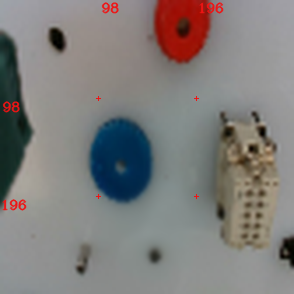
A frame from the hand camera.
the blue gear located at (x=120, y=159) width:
2.5 in
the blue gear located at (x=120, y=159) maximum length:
3.6 in
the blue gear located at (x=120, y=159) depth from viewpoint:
11.8 in
